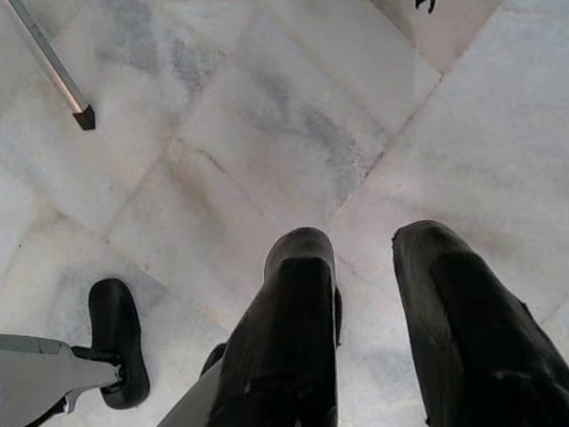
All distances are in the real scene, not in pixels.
distance point 436,108 to point 562,286 ... 0.319 m
distance point 541,155 to point 83,131 ... 0.713 m
point 562,286 camera range ... 0.605 m
Euclidean distance point 133,84 to point 549,215 ... 0.672 m
